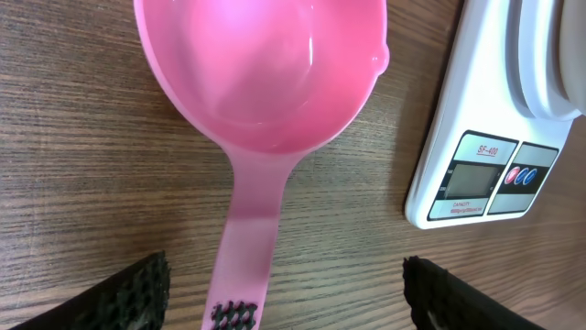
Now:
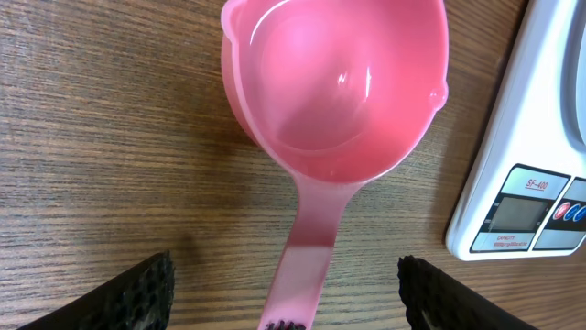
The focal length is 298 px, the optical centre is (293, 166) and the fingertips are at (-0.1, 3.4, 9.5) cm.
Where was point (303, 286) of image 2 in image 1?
[249, 264]
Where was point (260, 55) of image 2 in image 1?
[188, 21]
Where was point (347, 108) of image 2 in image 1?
[290, 78]
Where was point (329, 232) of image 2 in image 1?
[271, 207]
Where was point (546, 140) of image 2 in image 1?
[494, 107]
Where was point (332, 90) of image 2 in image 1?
[274, 58]
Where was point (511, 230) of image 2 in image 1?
[466, 196]
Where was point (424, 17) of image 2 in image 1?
out of view
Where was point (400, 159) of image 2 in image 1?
[344, 126]
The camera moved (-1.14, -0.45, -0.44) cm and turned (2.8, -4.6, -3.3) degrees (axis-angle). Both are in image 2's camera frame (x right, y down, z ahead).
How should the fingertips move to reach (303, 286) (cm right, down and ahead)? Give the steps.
Match in image 1: (249, 264)
Lens distortion: small
Corrected for the turn = (249, 264) rotated by (-2.8, 4.6, 3.3) degrees = (267, 277)
Disparity in x = 267 - 303 = -36 px
Pixels from centre = 267 - 293 = -26 px
Depth = (focal length * move right - pixels from centre * move ahead) / disparity = (298 * (-1.14) - (-26) * (-0.44)) / (-36) = (-339.72 - 11.44) / (-36) = -351.16 / (-36) = 9.8 cm
Right of the camera = (x - centre x) * depth / focal length = (303 - 293) * 9.8 / 298 = 0.3 cm
Down from the camera = (y - centre y) * depth / focal length = (286 - 166) * 9.8 / 298 = 3.9 cm
From the fingertips = (right, down, depth) - fingertips = (0.3, 3.9, 9.8) - (-0.1, 3.4, 9.5) = (0.4, 0.5, 0.3) cm
Would the fingertips close on that exact spot? yes
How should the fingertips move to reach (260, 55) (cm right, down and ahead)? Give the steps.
Match in image 1: (188, 21)
Lens distortion: small
Corrected for the turn = (188, 21) rotated by (-2.8, 4.6, 3.3) degrees = (224, 37)
Disparity in x = 224 - 260 = -36 px
Pixels from centre = 224 - 293 = -69 px
Depth = (focal length * move right - pixels from centre * move ahead) / disparity = (298 * (-1.14) - (-69) * (-0.44)) / (-36) = (-339.72 - 30.36) / (-36) = -370.08 / (-36) = 10.3 cm
Right of the camera = (x - centre x) * depth / focal length = (260 - 293) * 10.3 / 298 = -1.1 cm
Down from the camera = (y - centre y) * depth / focal length = (55 - 166) * 10.3 / 298 = -3.8 cm
From the fingertips = (right, down, depth) - fingertips = (-1.1, -3.8, 10.3) - (-0.1, 3.4, 9.5) = (-1.0, -7.2, 0.8) cm
Would the fingertips close on that exact spot? no
